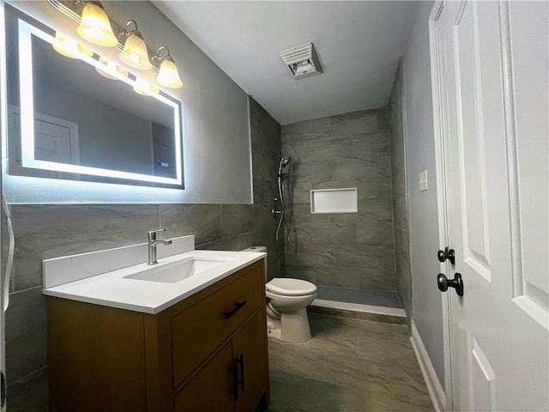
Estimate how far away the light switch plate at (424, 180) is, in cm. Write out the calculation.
Edge pixels: (423, 170), (423, 191)
Physical size ≈ 11.9 cm
Size in pixels = 191 - 170 = 21 px
Focal length ≈ 230 px
Distance = focal length × physical size / size in pixels = 230 × 11.9 / 21 = 130.3 cm
